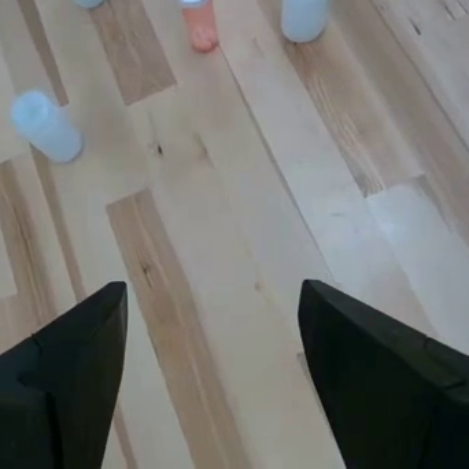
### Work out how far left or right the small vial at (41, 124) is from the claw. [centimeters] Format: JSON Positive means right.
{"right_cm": -10.2}

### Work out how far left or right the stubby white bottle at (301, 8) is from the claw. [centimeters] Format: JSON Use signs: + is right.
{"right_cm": 8.1}

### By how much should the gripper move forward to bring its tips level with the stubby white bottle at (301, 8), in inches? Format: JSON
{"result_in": 10.0}

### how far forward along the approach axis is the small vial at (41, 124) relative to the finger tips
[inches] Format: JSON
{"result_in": 8.6}

